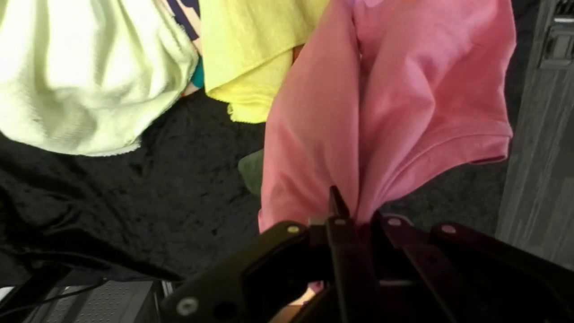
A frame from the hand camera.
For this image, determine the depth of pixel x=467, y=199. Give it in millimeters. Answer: About 453 millimeters.
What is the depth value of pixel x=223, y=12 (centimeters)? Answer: 25.7 centimeters from the camera.
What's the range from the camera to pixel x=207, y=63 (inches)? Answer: Roughly 10.4 inches from the viewpoint.
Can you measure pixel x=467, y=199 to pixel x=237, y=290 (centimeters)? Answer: The distance is about 44.6 centimeters.
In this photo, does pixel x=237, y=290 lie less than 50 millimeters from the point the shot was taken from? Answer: no
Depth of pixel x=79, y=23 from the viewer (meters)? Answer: Its depth is about 0.234 meters.
